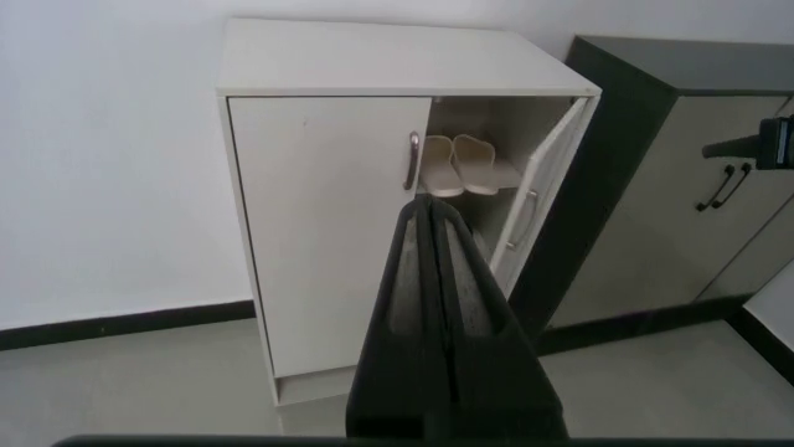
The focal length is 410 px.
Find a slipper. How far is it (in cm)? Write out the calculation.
Location: (473, 150)
Edge pixels: (454, 166), (493, 163)
Span in the image = √((493 - 454)² + (166 - 163)²) = 39 px
Actual span ≈ 6.1 cm
Distance from the camera = focal length · actual span / span in the image = 410 · 6.1 / 39 = 64.1 cm
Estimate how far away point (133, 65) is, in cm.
53.1
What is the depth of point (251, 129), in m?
0.378
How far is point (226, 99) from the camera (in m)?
0.357
